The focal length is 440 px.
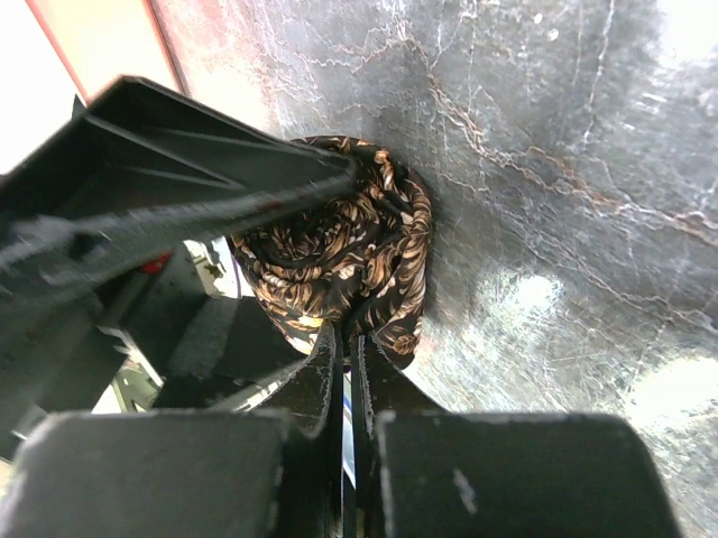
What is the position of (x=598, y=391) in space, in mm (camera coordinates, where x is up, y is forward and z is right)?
(-30, 108, 60)

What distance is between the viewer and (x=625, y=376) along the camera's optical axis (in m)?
0.097

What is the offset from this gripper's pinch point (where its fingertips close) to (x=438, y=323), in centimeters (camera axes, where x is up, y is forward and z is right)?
(0.0, 2.2, 3.4)

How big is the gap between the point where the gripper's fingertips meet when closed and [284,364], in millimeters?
62

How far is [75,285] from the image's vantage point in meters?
0.109

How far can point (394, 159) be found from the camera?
0.138 meters

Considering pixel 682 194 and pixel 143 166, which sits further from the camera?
pixel 143 166

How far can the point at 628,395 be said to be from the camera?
0.326 feet

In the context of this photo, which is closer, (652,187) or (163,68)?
(652,187)

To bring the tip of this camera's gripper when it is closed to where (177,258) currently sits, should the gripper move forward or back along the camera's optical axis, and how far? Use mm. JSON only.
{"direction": "forward", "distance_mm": 46}

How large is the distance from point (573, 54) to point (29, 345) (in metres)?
0.159

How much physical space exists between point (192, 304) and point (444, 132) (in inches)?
6.00

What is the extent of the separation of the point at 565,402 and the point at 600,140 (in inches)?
3.07

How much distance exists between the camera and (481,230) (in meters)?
0.118

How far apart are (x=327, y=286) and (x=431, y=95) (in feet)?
0.190

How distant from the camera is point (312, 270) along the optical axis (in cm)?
12.9

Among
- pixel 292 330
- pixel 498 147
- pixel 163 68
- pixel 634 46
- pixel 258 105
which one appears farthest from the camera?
pixel 163 68

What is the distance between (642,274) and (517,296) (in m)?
0.039

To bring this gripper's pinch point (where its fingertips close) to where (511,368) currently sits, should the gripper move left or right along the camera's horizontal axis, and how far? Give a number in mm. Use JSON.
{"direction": "right", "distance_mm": 51}

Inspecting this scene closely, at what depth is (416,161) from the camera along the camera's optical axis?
12.9 cm

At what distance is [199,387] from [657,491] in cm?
18.9

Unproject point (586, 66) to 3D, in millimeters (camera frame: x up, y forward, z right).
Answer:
(34, 72, 38)

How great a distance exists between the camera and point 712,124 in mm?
60

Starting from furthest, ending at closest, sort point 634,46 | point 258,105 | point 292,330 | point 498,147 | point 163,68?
1. point 163,68
2. point 258,105
3. point 292,330
4. point 498,147
5. point 634,46

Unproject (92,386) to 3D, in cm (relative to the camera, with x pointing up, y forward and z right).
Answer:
(-4.4, 16.4, -9.9)

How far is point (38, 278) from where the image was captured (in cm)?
10.2

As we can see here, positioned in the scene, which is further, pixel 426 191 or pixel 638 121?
pixel 426 191
